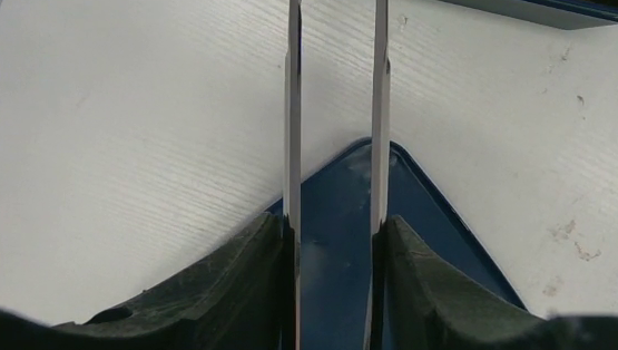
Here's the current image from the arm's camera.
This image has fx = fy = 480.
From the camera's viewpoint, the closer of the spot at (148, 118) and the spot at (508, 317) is the spot at (508, 317).
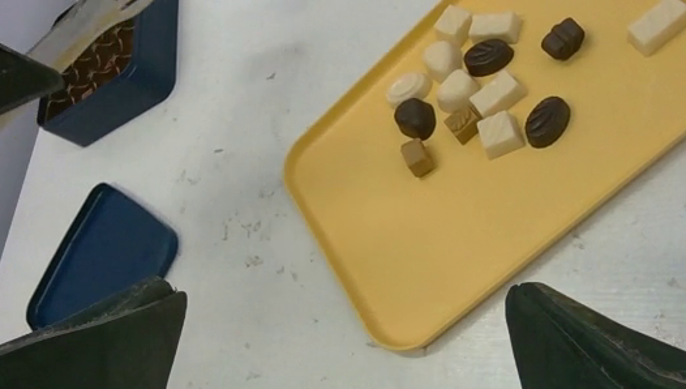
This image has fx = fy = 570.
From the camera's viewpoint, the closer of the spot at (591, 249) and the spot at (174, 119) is the spot at (591, 249).
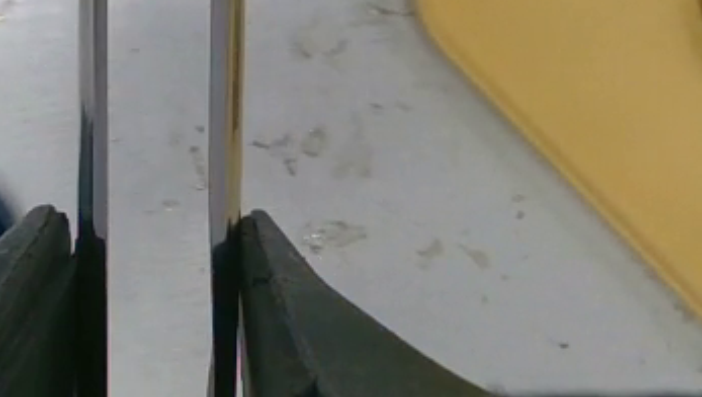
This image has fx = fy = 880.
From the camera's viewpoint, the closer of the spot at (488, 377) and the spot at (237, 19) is the spot at (237, 19).
